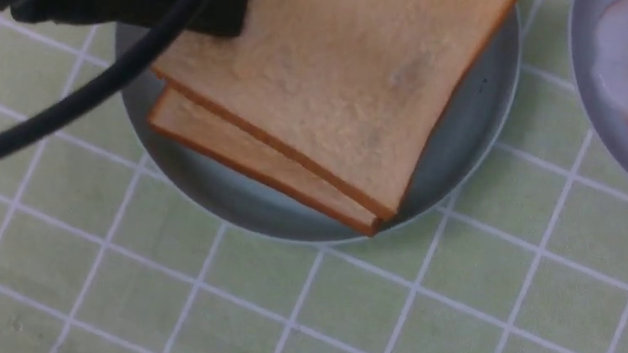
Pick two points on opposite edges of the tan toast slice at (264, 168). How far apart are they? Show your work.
Actual span ≈ 11.5 cm
Opposite edges: (155, 104), (372, 233)
Apparent span = √((372 − 155)² + (233 − 104)²) = 252 px
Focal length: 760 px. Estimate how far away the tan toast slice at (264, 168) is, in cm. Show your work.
Depth = focal length × actual span ÷ apparent span = 760 × 11.5 ÷ 252 = 34.7 cm
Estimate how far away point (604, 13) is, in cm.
36.3
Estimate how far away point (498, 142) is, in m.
0.366
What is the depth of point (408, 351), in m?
0.360
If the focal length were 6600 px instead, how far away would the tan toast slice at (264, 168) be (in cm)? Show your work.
Depth = focal length × actual span ÷ apparent span = 6600 × 11.5 ÷ 252 = 301.2 cm
